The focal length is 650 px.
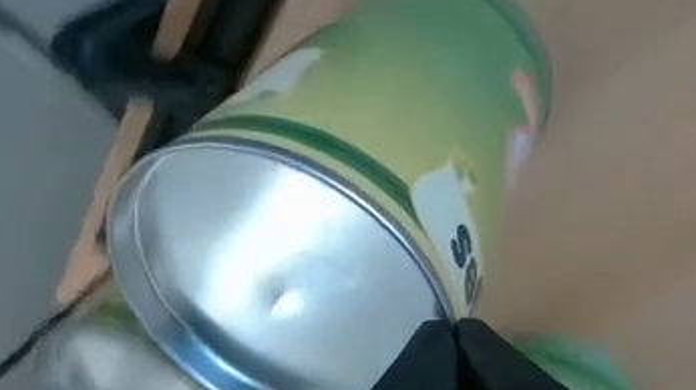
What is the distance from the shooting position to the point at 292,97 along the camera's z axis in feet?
0.37

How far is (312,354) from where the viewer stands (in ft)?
0.42

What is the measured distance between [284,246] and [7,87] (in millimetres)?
1526

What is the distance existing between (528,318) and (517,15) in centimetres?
10.3

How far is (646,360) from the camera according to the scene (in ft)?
0.67

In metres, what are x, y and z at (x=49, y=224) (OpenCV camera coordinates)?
(-0.736, 0.074, 1.651)

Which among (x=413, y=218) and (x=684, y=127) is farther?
(x=684, y=127)

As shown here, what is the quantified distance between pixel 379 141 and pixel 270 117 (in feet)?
0.06

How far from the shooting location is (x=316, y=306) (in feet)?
0.41

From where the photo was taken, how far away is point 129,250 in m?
0.13

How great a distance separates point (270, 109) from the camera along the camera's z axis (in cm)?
11.1

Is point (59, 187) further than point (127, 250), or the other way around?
point (59, 187)

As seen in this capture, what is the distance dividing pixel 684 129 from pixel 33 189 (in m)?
1.67

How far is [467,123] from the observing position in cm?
12.6

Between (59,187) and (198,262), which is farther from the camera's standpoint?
(59,187)

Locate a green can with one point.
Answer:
[342, 212]

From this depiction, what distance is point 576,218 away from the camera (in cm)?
18.5

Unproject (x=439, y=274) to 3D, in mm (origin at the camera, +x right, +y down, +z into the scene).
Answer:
(15, 13, 104)
